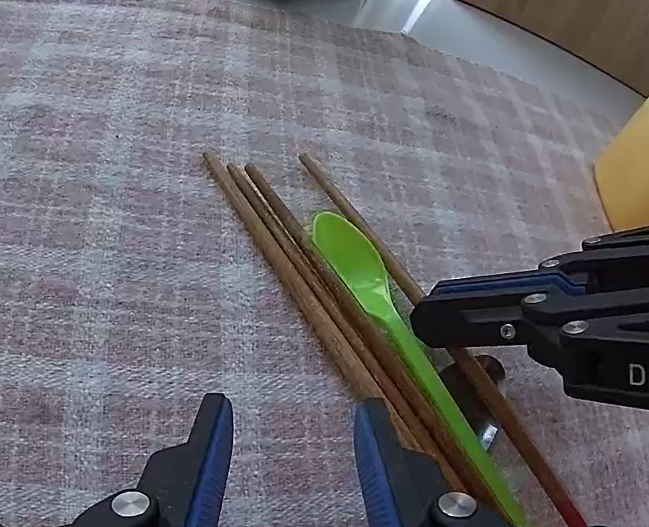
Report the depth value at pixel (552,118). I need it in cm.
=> 33.1cm
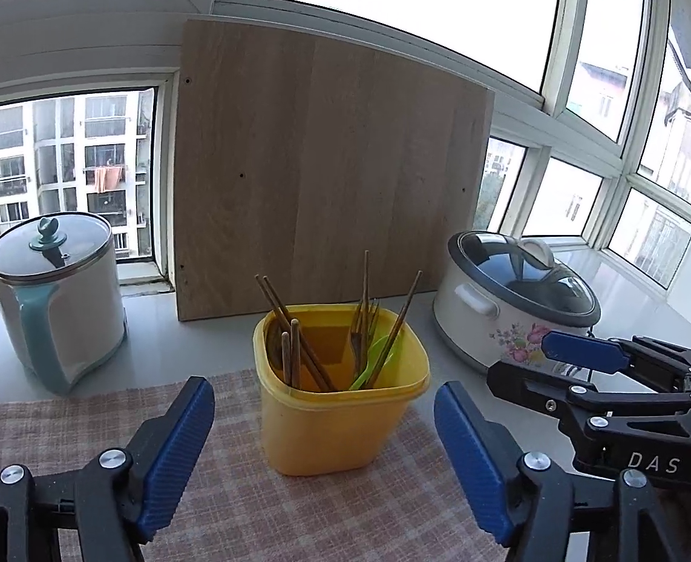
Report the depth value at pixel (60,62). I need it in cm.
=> 29.2cm
